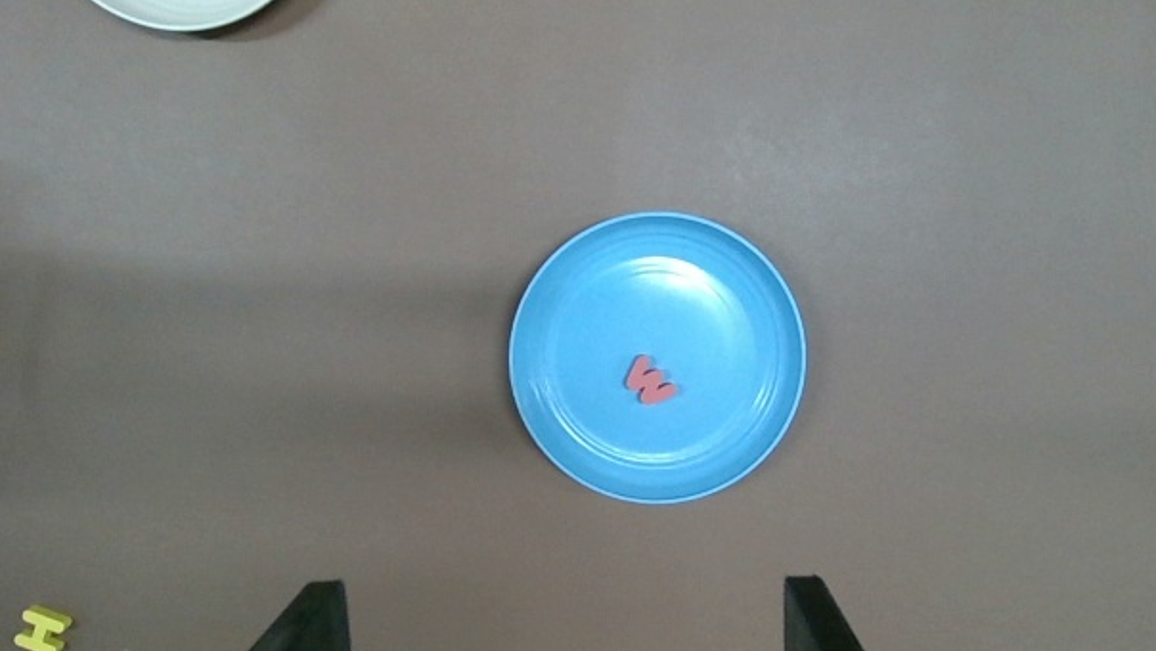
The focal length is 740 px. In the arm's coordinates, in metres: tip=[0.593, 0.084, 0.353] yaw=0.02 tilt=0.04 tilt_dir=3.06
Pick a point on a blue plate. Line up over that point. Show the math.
Blue plate: pixel (657, 336)
Spot straight below the gripper: (617, 349)
Gap right in the image ≈ 0.027 m
Gap up in the image ≈ 0.008 m
Image right, in the arm's axes = (cos(yaw), sin(yaw)) = (cos(0.02), sin(0.02)) = (1.000, 0.020)
Image up, in the arm's axes = (-sin(yaw), cos(yaw)) = (-0.020, 1.000)
Move = gap right × image right + gap up × image up = 0.027 × (1.000, 0.020) + 0.008 × (-0.020, 1.000) = (0.027, 0.009) m
Target = tip + move = (0.593, 0.084) + (0.027, 0.009) = (0.620, 0.093) m
Distance to move = √(0.027² + 0.009²) = 0.028 m
Lined up before the move (within 0.02 m)? 0.028 ≥ 0.02, so no
